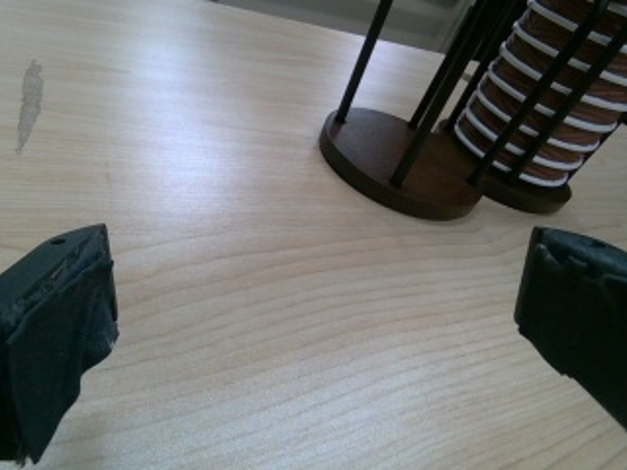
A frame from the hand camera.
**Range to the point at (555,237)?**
87 millimetres

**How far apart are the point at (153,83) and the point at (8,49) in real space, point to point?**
81 millimetres

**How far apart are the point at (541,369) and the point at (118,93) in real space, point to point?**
251 millimetres

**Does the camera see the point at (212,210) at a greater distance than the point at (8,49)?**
no

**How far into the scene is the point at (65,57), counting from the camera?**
239 millimetres

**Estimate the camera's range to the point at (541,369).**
188 millimetres

